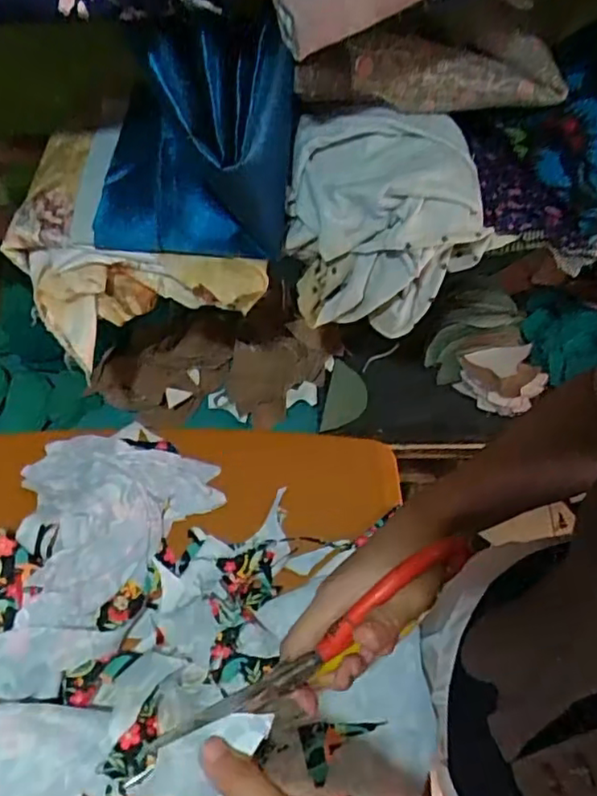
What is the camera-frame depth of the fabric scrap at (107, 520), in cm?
62.1
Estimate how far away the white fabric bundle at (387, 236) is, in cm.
60.9
